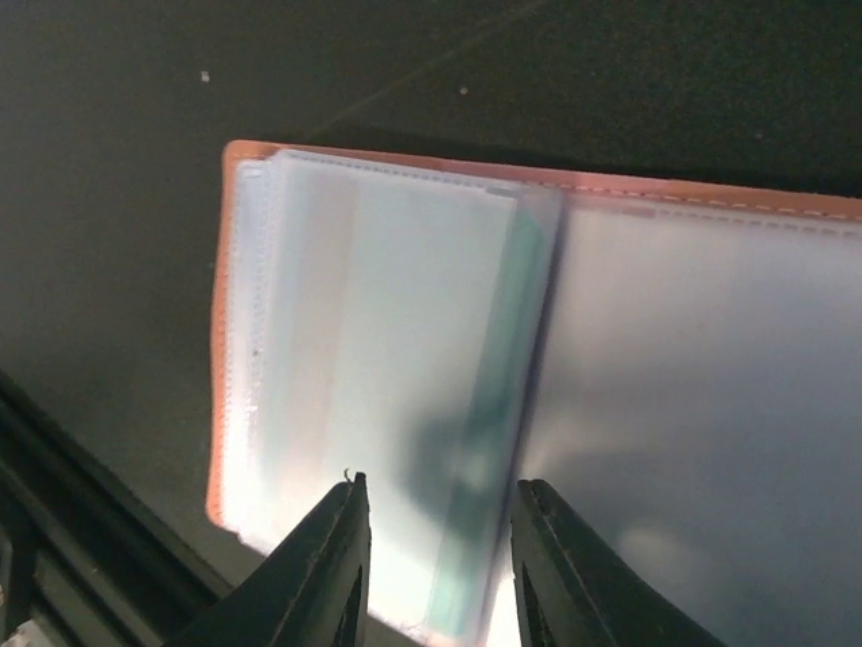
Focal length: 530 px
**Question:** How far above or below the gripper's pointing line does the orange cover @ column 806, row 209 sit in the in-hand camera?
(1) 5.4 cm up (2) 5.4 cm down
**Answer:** (1) 5.4 cm up

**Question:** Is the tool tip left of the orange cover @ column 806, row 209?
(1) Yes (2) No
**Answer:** (1) Yes

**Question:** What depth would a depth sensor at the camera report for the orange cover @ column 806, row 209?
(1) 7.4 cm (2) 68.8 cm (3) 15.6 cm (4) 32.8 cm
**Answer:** (1) 7.4 cm

